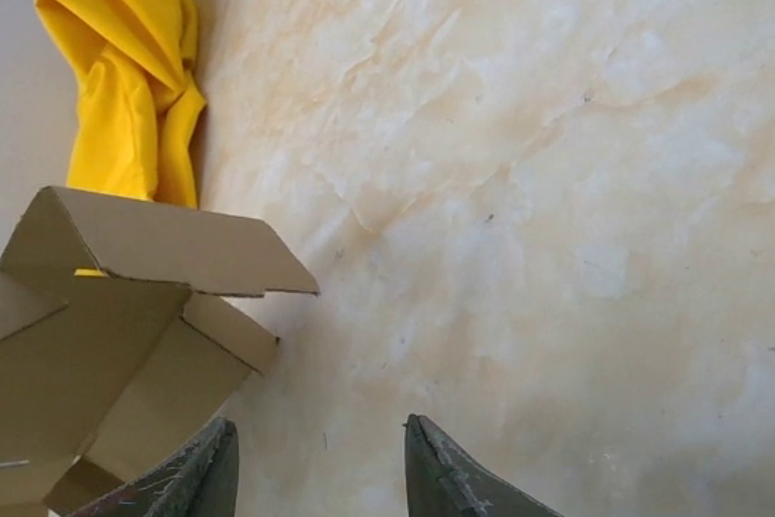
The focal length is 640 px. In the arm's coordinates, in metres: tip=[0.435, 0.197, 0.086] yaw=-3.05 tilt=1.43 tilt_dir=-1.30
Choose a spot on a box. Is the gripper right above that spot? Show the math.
Box: at (21, 387)
Going straight down, the gripper lands at: (504, 475)
Offset right in the picture ≈ -0.162 m
Offset up in the picture ≈ 0.054 m
Picture right, in the arm's axes = (cos(yaw), sin(yaw)) = (cos(-3.05), sin(-3.05)) = (-0.996, -0.091)
Picture up, in the arm's axes = (-sin(yaw), cos(yaw)) = (0.091, -0.996)
Move = offset right × picture right + offset up × picture up = -0.162 × (-0.996, -0.091) + 0.054 × (0.091, -0.996) = (0.166, -0.039) m
Target = tip + move = (0.435, 0.197) + (0.166, -0.039) = (0.601, 0.158) m
Distance to move = √(0.166² + (-0.039)²) = 0.171 m
Lined up (within 0.02 m)? 0.171 ≥ 0.02, so no
